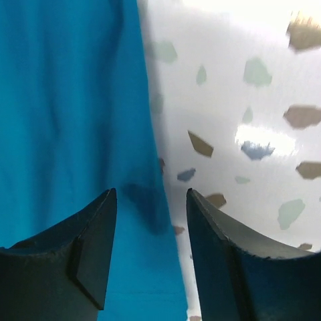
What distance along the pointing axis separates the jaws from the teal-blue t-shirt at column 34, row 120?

Approximately 0.035 meters.

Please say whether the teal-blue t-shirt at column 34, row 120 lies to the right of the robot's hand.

no

